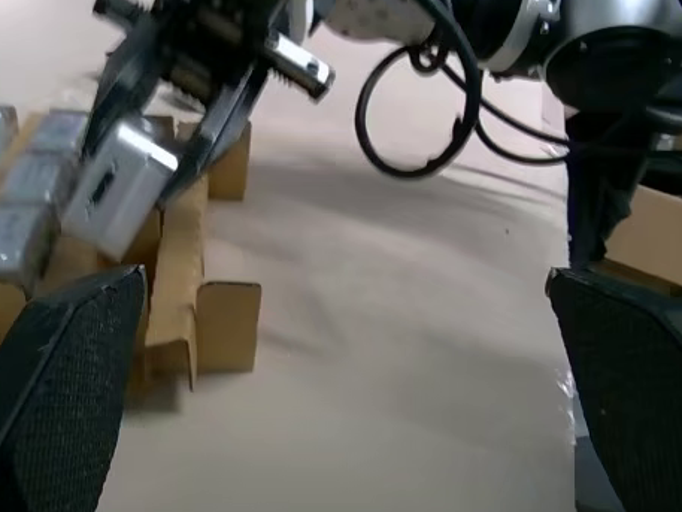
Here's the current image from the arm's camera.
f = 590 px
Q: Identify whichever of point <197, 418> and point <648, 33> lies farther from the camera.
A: Looks like point <648, 33>.
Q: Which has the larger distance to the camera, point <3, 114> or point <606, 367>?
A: The more distant is point <3, 114>.
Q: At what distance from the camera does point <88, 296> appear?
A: 7.7 cm from the camera.
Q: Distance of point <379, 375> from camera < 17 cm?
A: No.
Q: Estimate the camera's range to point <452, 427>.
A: Approximately 24.6 cm.
